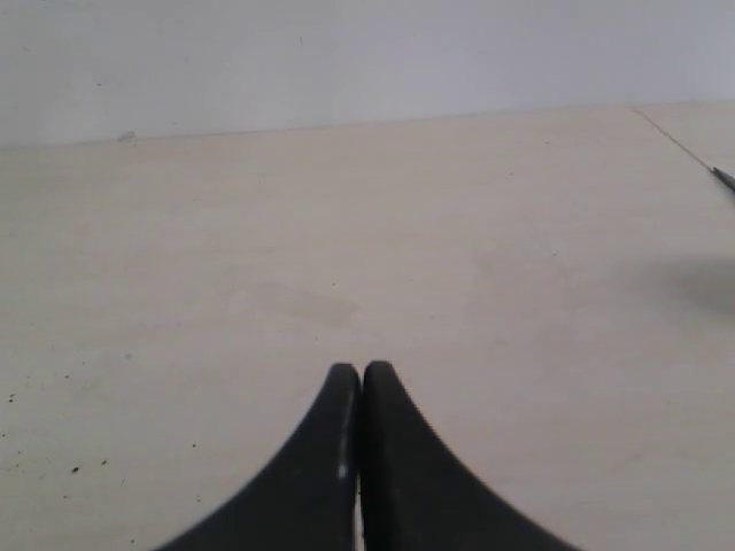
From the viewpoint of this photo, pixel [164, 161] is 0.614 m away.
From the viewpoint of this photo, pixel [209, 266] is 0.448 m away.
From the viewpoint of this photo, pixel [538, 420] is 0.314 m away.
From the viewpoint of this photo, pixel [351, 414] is 0.093 m away.
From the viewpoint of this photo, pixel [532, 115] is 0.672 m away.
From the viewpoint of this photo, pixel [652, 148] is 0.582 m away.
